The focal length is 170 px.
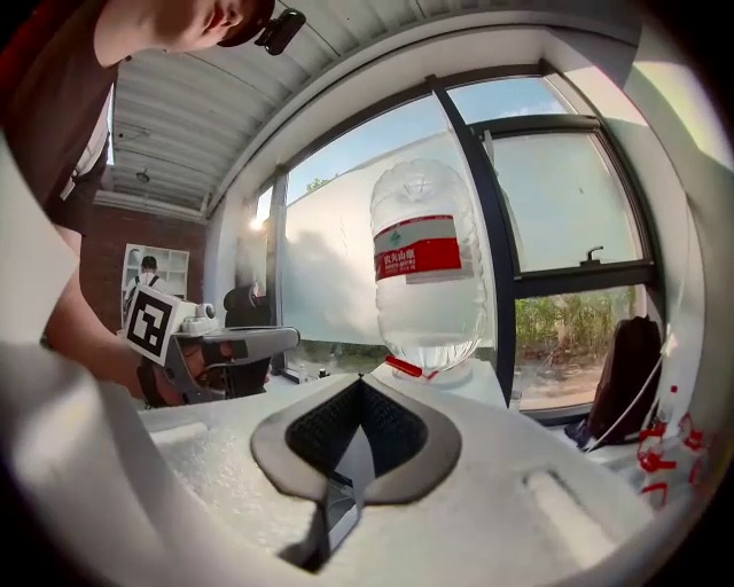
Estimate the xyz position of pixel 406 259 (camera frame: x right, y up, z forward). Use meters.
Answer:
(0.070, 0.061, 0.294)

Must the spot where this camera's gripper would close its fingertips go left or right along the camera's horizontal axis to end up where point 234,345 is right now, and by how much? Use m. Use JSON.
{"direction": "left", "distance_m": 0.132}

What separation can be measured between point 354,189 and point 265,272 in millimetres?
1197

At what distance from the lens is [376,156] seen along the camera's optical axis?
100.6 centimetres

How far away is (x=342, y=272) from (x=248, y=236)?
5.279 feet

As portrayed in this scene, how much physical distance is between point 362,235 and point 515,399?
1194mm

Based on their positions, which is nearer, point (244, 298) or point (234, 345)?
point (234, 345)

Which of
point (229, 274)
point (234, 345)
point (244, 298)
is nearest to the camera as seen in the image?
point (234, 345)

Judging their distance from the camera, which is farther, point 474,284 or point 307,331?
point 307,331

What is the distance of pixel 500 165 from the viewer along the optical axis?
1.949 ft

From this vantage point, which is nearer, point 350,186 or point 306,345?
point 350,186

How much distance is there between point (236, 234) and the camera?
6.392ft

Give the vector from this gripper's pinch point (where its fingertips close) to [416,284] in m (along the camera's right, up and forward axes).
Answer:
(0.092, 0.069, 0.178)

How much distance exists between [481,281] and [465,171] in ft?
2.655

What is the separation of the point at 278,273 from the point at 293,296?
0.292 meters

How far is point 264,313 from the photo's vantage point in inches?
36.35

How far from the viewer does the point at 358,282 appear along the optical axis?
1071 mm

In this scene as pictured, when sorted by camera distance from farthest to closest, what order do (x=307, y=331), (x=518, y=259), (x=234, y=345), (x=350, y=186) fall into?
(x=307, y=331) → (x=350, y=186) → (x=518, y=259) → (x=234, y=345)

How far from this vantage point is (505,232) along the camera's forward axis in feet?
1.946

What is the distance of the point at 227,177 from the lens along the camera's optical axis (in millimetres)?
1597

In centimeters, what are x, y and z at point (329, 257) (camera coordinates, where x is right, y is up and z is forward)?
(-25.9, 26.5, 120.5)

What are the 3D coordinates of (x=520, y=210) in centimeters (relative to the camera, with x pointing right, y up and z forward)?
(68.2, 37.4, 57.5)

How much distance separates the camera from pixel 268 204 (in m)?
1.702

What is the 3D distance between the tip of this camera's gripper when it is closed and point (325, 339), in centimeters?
119.0

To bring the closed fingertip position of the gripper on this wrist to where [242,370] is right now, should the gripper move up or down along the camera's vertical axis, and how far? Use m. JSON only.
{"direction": "down", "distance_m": 0.046}

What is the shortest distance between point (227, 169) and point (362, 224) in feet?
7.170

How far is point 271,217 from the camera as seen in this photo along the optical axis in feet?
5.021
